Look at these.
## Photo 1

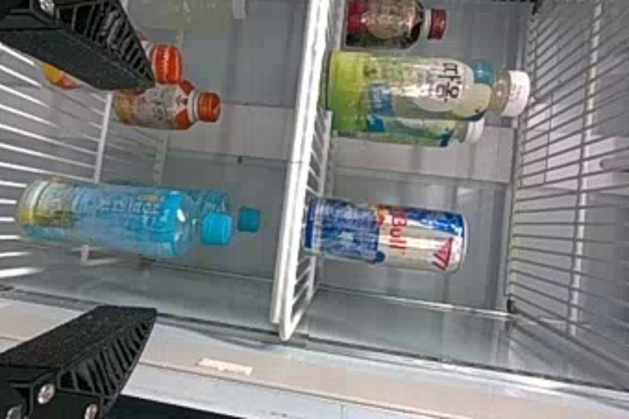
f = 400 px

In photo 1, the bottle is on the left.
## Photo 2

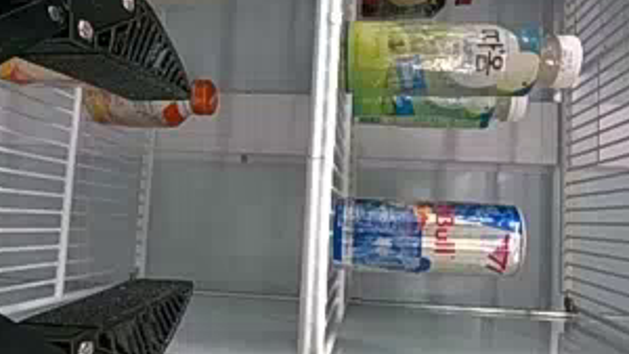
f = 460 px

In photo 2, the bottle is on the right.
